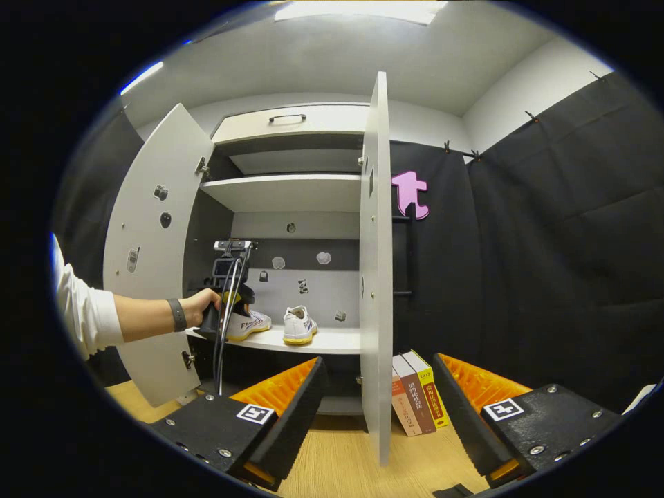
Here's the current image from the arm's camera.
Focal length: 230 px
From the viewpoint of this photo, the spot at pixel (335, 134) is 20.8 in away.
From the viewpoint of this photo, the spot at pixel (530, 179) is 22.7 in away.
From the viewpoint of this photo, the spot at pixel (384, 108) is 10.3 in away.
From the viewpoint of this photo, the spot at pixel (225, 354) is 26.4 in away.
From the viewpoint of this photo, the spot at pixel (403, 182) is 36.6 in away.
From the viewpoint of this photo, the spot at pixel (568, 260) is 16.3 in away.
